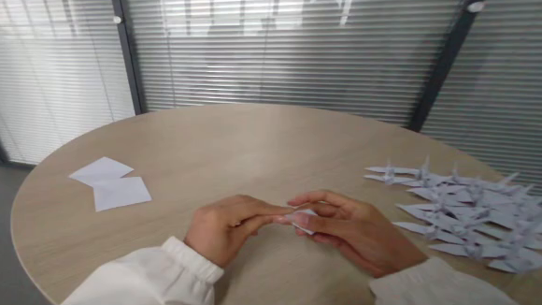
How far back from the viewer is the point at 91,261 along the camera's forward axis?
32.5 cm

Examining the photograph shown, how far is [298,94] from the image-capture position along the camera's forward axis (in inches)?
74.78

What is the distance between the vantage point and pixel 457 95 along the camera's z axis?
3.768 feet

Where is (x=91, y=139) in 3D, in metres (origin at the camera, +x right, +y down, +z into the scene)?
(-0.405, -0.040, 0.607)

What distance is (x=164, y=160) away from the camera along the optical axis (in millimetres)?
568

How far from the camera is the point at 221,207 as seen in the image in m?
0.276

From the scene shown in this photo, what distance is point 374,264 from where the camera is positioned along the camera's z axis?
0.315m

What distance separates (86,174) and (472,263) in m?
0.565

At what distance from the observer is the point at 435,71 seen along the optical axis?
3.636ft

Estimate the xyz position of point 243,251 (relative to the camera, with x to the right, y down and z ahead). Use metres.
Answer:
(-0.035, 0.161, 0.374)

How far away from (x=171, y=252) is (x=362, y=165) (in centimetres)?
43.2

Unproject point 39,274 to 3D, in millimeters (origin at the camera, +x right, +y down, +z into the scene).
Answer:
(-265, 190, 296)

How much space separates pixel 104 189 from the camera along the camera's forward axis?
449 millimetres

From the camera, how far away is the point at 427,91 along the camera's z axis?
3.784ft

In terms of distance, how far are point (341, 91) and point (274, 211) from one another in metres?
1.905
